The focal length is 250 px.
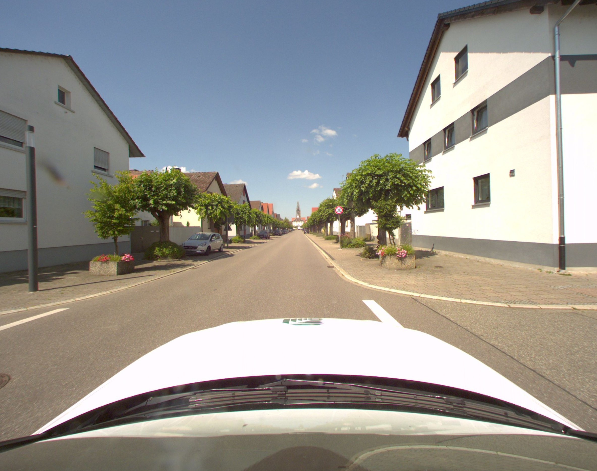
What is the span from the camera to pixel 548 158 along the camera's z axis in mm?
7070

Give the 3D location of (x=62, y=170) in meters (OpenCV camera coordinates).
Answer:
(-10.83, -2.97, 11.16)

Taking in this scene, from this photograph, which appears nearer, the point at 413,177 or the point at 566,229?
the point at 566,229

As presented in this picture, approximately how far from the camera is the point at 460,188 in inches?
435

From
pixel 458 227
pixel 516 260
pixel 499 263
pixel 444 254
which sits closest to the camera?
pixel 516 260

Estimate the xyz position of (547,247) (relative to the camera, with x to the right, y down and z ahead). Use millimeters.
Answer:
(7366, 352, 7256)

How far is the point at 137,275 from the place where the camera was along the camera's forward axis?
9.56 meters

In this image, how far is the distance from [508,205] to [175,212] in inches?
589

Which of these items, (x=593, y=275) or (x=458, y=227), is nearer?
(x=593, y=275)

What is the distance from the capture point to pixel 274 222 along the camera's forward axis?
204 feet

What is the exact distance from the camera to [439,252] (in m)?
13.0

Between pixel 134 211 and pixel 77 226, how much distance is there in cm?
432

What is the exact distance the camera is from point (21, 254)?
31.5 ft

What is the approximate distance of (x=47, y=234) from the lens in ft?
34.7

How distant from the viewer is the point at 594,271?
704 cm

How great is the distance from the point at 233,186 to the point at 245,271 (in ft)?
132

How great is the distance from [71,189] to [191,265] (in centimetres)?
654

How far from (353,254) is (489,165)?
7.93m

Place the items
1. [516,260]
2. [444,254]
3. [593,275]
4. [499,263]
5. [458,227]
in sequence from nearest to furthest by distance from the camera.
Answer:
[593,275] < [516,260] < [499,263] < [458,227] < [444,254]

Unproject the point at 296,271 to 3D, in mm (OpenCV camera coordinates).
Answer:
(-81, 1343, 9347)

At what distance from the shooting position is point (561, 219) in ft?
22.4

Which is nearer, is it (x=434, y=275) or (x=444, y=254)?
(x=434, y=275)

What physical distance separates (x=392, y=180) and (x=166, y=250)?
11.7m
